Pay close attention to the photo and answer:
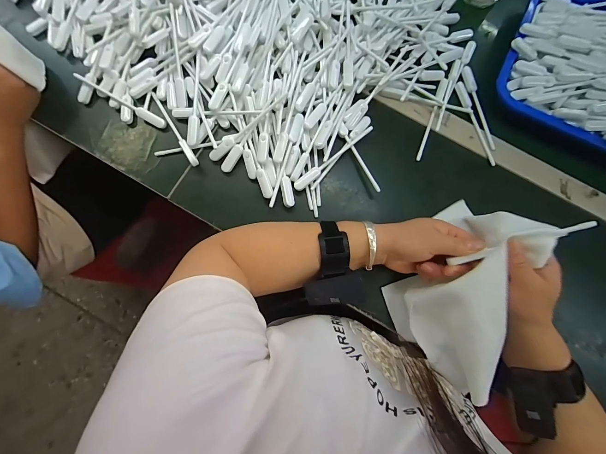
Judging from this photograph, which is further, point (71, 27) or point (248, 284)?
point (71, 27)

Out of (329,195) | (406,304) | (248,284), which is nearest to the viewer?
(248,284)

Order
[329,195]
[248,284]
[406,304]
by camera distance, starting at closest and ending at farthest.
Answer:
1. [248,284]
2. [406,304]
3. [329,195]

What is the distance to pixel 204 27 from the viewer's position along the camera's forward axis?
1.328ft

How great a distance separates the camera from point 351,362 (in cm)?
27.1

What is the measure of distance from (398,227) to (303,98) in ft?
0.763

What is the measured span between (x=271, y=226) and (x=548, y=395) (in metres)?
0.356

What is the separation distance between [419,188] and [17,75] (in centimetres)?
57.2

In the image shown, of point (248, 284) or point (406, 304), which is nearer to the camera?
point (248, 284)

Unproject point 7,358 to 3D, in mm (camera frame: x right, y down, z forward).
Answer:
(-1154, 515, 1125)

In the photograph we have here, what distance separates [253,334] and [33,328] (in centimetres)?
139.2

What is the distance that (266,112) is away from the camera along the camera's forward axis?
0.395 m

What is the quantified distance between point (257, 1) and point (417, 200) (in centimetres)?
37.1

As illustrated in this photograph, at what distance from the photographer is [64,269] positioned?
0.612 meters

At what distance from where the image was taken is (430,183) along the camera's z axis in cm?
42.6

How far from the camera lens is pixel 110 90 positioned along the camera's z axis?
1.375 ft

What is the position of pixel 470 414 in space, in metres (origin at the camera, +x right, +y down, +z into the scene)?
(0.176, 0.197, 0.298)

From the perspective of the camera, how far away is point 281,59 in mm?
413

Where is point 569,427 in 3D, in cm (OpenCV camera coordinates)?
(30.3, 22.8, 32.1)

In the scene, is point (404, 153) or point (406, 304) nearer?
point (406, 304)

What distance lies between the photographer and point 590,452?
1.015 ft

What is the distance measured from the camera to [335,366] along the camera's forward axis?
255mm

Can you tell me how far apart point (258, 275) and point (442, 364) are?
0.249 metres
